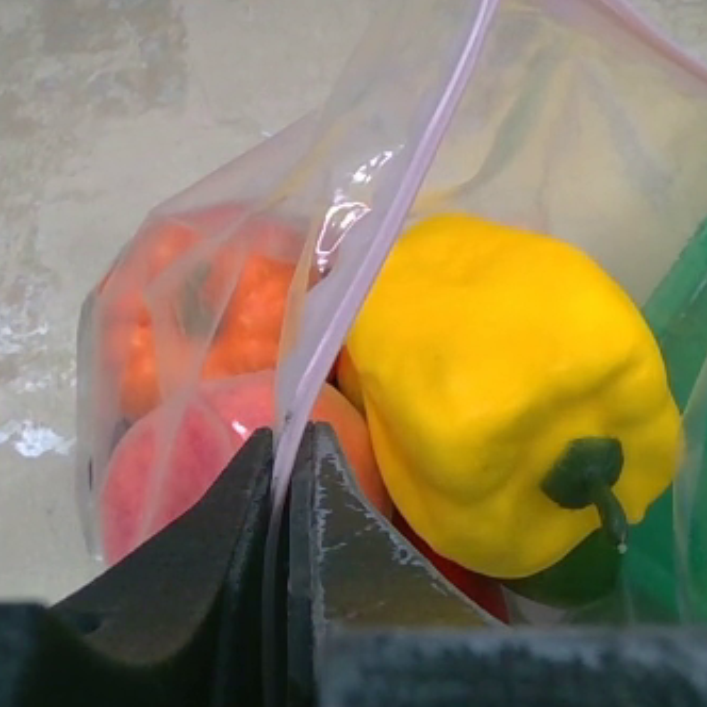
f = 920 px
Q: How far does the yellow pepper lie from the point of view of this shot? Round it. Write numbers in words.
A: twenty centimetres
Q: Please work out how wide the yellow pepper is. Round it. Write numbers in words.
A: seven centimetres
